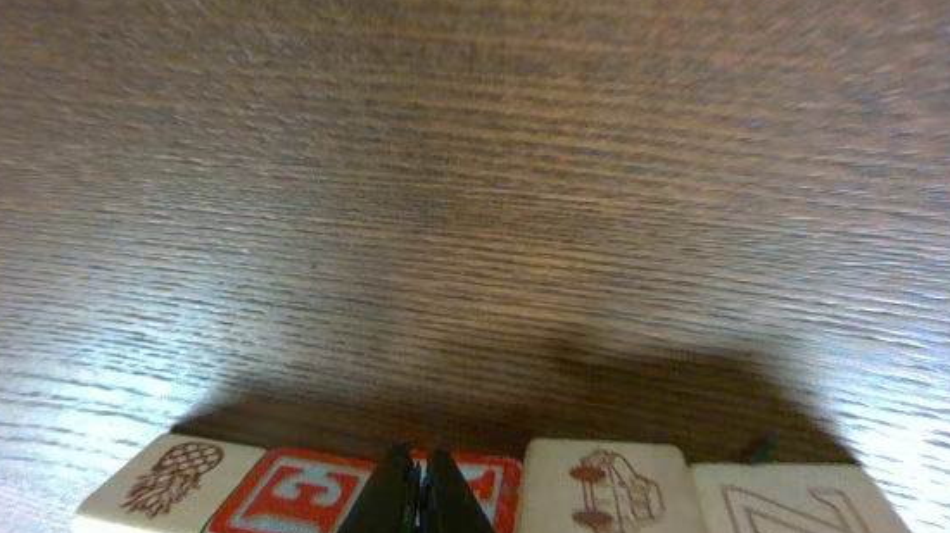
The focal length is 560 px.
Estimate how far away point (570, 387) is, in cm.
11.0
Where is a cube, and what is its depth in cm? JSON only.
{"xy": [610, 521], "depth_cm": 9.0}
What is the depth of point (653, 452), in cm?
10.6
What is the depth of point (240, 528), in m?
0.109
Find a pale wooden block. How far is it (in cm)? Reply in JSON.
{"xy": [805, 525], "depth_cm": 8.9}
